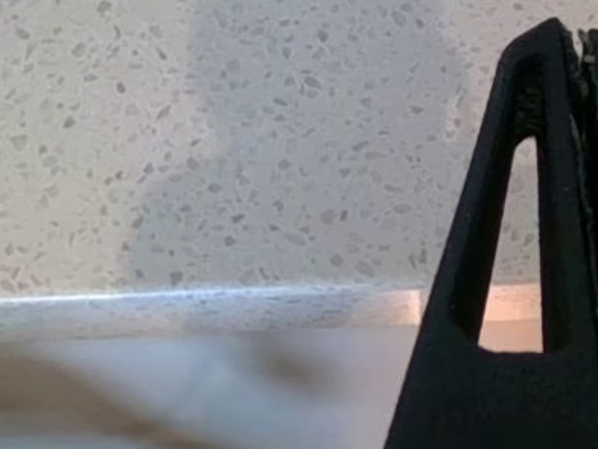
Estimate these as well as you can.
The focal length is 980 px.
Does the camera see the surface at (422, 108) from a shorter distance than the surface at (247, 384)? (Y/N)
Y

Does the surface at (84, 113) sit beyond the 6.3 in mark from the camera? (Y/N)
Y

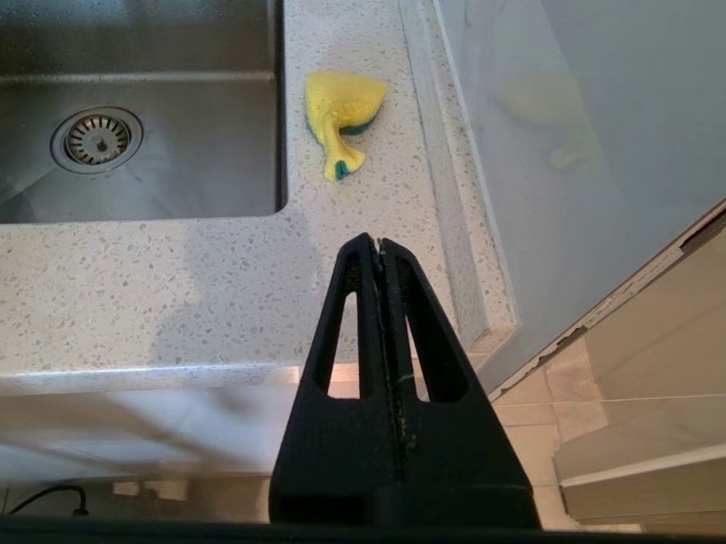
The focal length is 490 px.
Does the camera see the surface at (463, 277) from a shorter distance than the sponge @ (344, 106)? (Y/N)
Y

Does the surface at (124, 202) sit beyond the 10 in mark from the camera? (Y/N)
Y

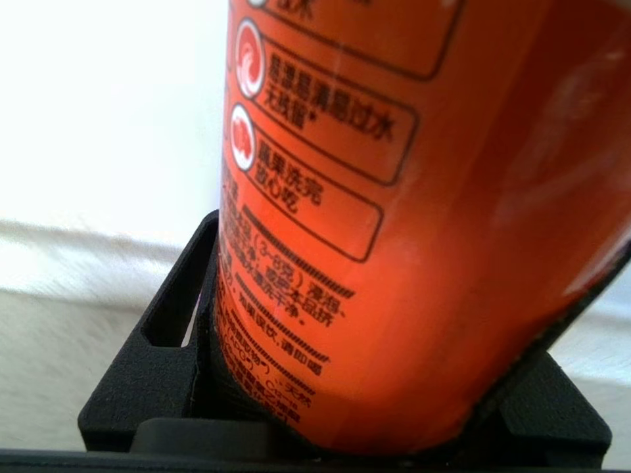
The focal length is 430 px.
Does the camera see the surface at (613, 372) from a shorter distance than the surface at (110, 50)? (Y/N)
N

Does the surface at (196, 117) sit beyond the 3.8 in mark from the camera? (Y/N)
Y

